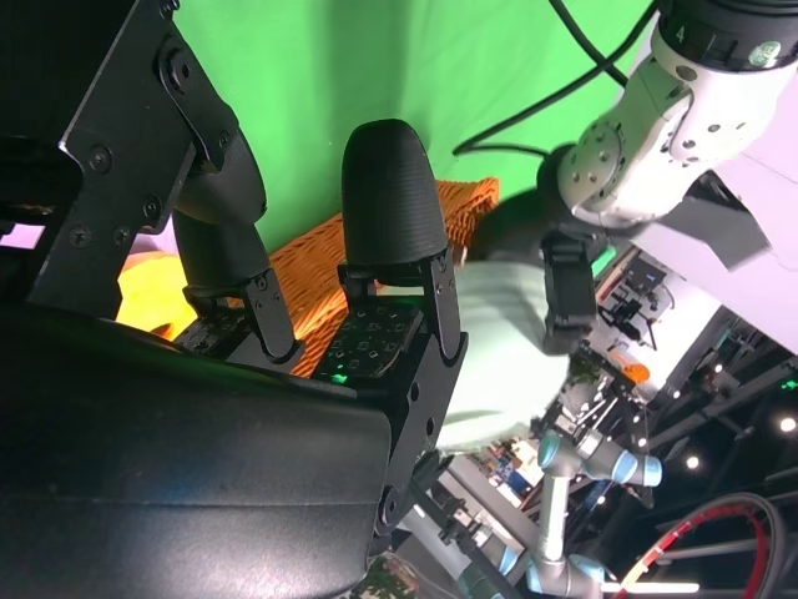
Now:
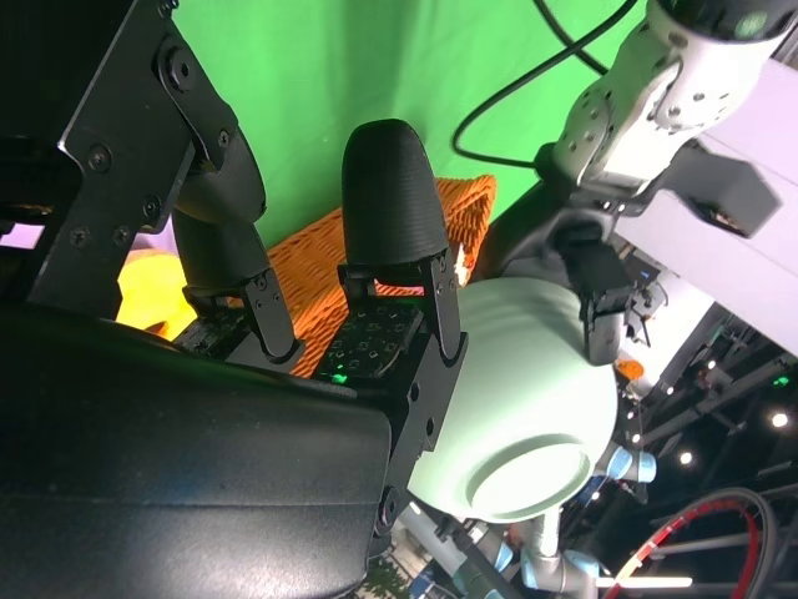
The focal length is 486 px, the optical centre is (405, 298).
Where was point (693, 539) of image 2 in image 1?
[700, 544]
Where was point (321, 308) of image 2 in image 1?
[325, 311]
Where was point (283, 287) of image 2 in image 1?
[287, 289]
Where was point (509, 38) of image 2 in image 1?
[514, 40]
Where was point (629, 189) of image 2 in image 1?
moved
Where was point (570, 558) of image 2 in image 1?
[575, 563]
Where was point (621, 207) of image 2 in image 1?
moved
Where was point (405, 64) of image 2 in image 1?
[410, 67]
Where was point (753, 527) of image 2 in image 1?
[761, 532]
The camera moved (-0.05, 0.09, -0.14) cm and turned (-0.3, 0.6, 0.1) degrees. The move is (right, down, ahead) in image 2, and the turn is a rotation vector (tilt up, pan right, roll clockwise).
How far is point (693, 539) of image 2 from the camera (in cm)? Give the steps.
Match in image 1: (700, 544)
Lens distortion: small
With the camera's turn undone = (700, 544) rotated by (0.3, -0.6, -0.1) degrees = (693, 539)
Parallax in x = 693 - 693 = 0 px, too small to triangulate
Depth ≈ 420.7 cm
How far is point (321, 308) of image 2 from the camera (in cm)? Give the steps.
Match in image 1: (325, 311)
Lens distortion: small
With the camera's turn undone = (325, 311) rotated by (0.3, -0.6, -0.1) degrees = (320, 309)
Parallax in x = 320 - 321 = -1 px, too small to triangulate
Depth ≈ 34.4 cm
